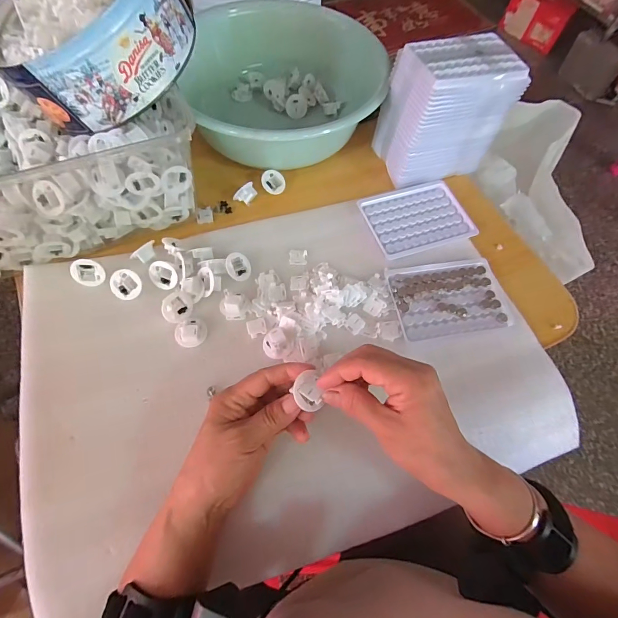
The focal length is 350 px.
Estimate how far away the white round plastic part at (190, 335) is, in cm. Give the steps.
Edge pixels: (174, 333), (207, 333)
Physical size ≈ 3.5 cm
Apparent size = 207 − 174 = 33 px
Distance = focal length × physical size / apparent size = 350 × 3.5 / 33 = 37.1 cm
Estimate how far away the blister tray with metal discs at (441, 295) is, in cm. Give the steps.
Edge pixels: (396, 307), (501, 291)
Physical size ≈ 12.2 cm
Apparent size = √((501 − 396)² + (307 − 291)²) = 106 px
Distance = focal length × physical size / apparent size = 350 × 12.2 / 106 = 40.3 cm
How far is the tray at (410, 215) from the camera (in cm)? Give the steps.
Edge pixels: (371, 231), (461, 206)
Physical size ≈ 12.1 cm
Apparent size = √((461 − 371)² + (231 − 206)²) = 93 px
Distance = focal length × physical size / apparent size = 350 × 12.1 / 93 = 45.5 cm
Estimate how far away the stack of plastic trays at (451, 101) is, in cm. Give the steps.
Edge pixels: (389, 86), (528, 86)
Physical size ≈ 18.2 cm
Apparent size = 528 − 389 = 139 px
Distance = focal length × physical size / apparent size = 350 × 18.2 / 139 = 45.8 cm
